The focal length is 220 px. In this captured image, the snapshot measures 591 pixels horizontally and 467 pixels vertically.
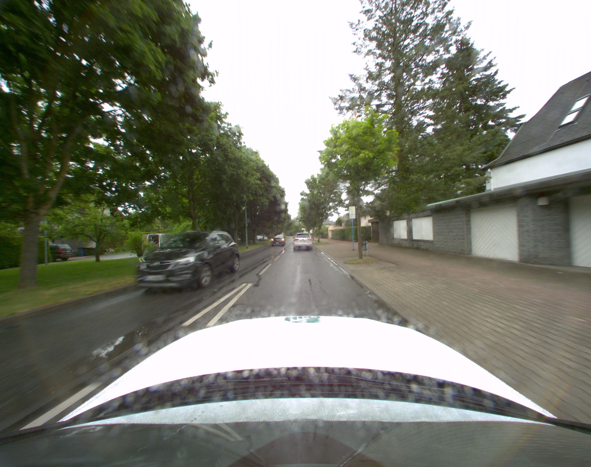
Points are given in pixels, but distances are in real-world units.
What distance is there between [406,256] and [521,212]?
4.58 meters

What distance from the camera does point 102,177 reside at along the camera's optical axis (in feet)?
35.9

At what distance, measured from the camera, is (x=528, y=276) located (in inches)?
226

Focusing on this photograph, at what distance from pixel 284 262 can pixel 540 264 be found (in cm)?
948

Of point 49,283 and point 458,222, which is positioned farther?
point 458,222

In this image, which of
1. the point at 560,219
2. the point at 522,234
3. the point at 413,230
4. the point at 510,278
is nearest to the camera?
the point at 510,278

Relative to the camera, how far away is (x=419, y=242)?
13.8 m

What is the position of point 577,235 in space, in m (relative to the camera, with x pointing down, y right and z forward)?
(0.09, 8.28, 6.59)

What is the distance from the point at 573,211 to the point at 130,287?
1328 cm

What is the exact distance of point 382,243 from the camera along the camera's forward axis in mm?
20152

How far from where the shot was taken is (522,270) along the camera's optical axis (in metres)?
6.38

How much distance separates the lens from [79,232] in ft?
55.5

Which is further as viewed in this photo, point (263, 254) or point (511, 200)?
point (263, 254)

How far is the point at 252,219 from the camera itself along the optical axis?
3748 cm

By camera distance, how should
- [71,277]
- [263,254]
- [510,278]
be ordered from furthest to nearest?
1. [263,254]
2. [71,277]
3. [510,278]

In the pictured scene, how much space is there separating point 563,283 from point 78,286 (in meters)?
12.6

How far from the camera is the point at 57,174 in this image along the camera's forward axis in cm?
714

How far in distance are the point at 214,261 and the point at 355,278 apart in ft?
14.9

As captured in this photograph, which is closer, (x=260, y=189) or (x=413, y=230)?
(x=413, y=230)

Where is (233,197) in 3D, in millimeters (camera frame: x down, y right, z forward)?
(-3297, -6385, 21369)

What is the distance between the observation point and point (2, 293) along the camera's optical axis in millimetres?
6713

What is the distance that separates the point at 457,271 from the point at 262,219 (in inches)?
1224

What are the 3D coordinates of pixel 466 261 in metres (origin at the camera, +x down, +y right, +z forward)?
(1.09, 6.30, 8.36)
